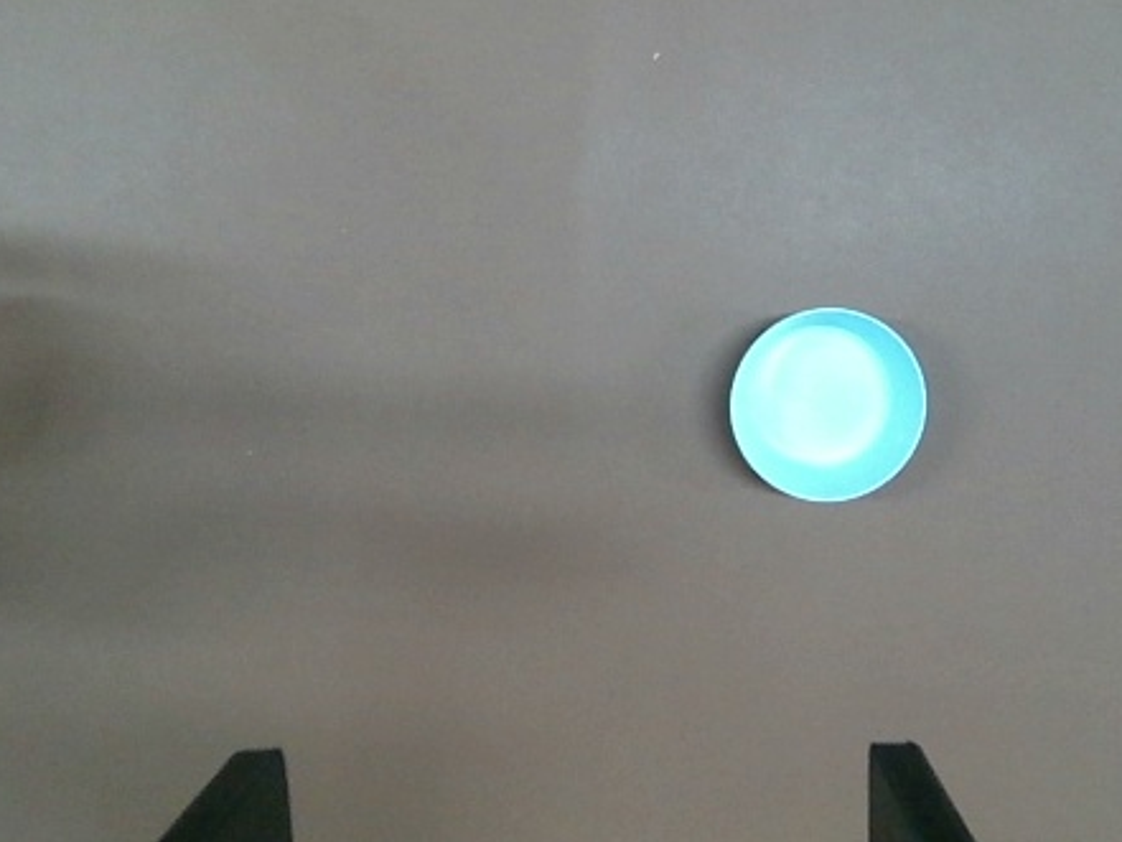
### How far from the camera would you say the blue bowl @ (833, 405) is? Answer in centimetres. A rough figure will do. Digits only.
63

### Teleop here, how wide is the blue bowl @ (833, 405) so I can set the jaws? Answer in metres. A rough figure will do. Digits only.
0.12

